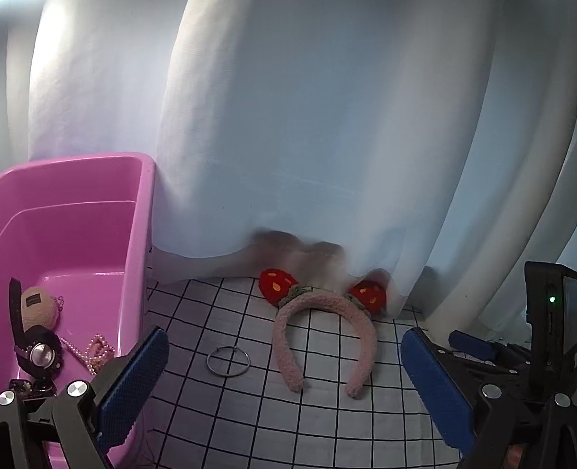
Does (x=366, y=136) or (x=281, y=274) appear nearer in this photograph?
(x=366, y=136)

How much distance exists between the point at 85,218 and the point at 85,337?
0.17 metres

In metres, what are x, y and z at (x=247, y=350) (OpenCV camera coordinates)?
(-0.054, 0.151, 0.354)

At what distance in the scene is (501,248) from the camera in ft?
0.94

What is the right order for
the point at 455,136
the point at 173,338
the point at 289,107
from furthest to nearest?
the point at 173,338 > the point at 289,107 > the point at 455,136

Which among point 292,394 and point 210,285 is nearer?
point 292,394

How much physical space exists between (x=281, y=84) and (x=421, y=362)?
29.2 centimetres

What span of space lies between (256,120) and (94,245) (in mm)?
299

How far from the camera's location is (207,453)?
23.5 cm

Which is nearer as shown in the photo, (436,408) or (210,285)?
(436,408)

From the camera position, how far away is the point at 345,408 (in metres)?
0.31

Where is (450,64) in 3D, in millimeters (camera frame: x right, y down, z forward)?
(152, -161, 207)

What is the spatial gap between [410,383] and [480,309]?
146mm

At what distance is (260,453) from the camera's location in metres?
0.25

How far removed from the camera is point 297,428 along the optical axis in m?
0.28

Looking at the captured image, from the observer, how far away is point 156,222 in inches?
13.86

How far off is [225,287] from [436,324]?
34.8 cm

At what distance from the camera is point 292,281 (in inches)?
16.85

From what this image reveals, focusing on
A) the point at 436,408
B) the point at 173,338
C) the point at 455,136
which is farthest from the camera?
the point at 173,338

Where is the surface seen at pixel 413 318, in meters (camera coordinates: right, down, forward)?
(0.216, 0.143, 0.453)

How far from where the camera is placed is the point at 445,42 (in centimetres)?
19.9

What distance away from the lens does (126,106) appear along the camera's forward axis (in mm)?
322

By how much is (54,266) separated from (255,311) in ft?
1.10
